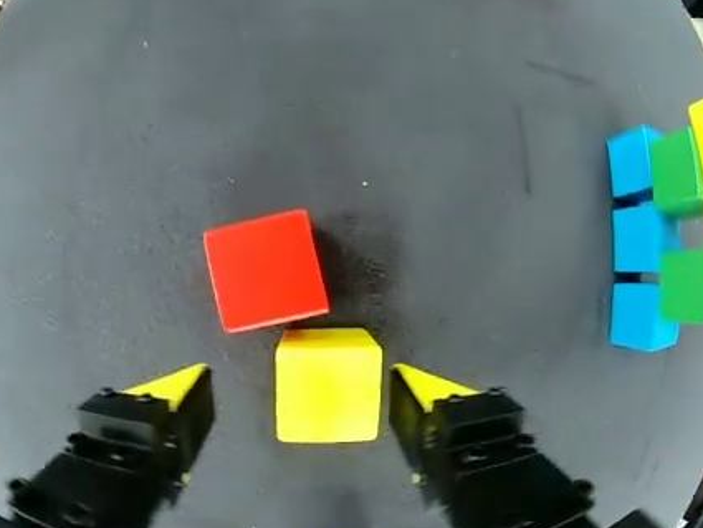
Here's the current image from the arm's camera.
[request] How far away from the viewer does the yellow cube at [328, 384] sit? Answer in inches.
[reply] approximately 3.6 inches
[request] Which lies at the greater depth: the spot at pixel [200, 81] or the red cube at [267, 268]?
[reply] the spot at pixel [200, 81]
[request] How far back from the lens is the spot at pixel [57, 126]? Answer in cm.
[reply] approximately 11.0 centimeters
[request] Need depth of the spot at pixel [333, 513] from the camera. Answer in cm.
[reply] approximately 12.3 centimeters
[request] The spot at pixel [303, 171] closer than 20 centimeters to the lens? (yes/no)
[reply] yes
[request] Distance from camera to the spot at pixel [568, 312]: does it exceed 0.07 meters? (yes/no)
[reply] yes
